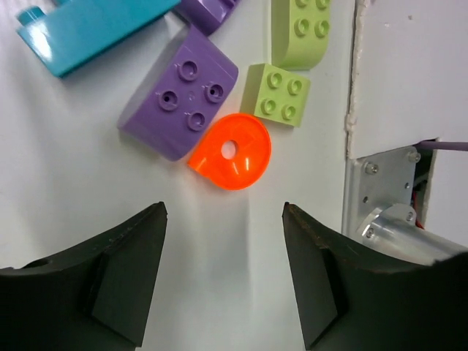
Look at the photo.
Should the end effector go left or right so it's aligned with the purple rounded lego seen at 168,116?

left

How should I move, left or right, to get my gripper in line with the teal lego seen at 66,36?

left

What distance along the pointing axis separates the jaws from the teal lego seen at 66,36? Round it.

3 cm

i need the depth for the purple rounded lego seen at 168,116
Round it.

13 cm

